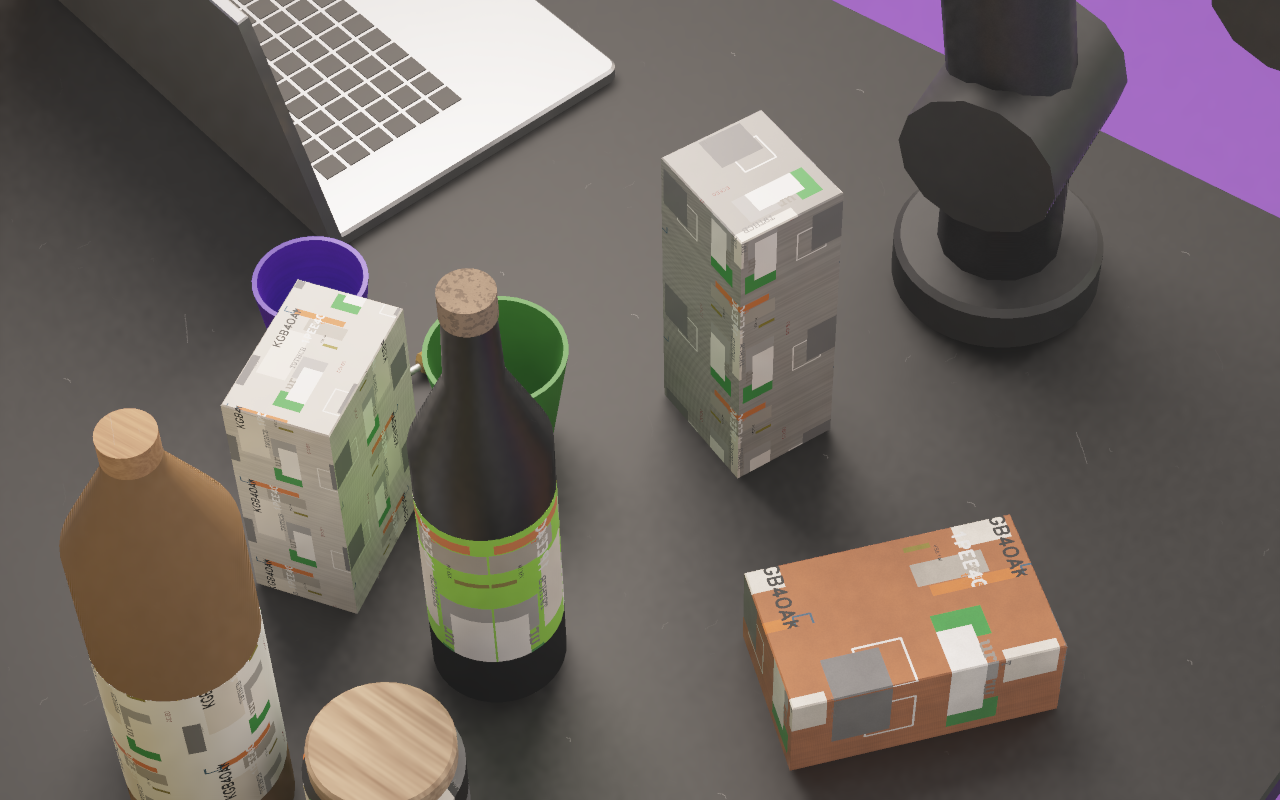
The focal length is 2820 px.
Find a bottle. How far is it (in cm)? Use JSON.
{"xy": [486, 508], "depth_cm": 143.7}
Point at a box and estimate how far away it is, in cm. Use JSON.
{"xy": [750, 291], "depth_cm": 154.8}
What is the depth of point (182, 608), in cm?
133.7
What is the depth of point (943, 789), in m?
1.532
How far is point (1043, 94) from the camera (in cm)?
160.9
